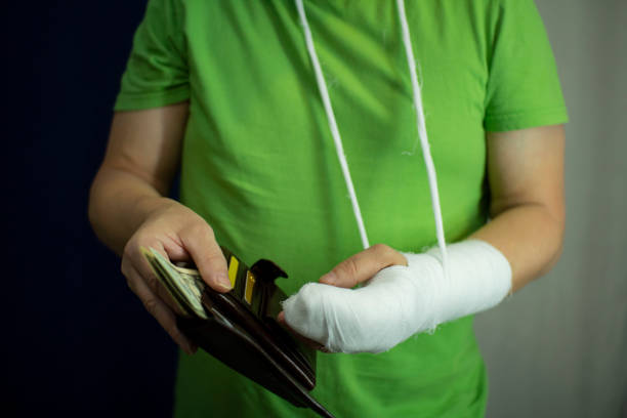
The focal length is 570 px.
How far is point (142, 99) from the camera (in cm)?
84.3
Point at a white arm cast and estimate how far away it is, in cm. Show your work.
Pixel: (402, 299)
Endpoints: (293, 328), (510, 268)
Size in the image = sqrt((510 - 293)^2 + (328 - 268)^2) = 225 px
Real size: about 25.0 cm
Distance from the camera = focal length * real size / size in the image = 570 * 25.0 / 225 = 63.3 cm
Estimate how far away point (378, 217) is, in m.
0.77
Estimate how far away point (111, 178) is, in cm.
85.2
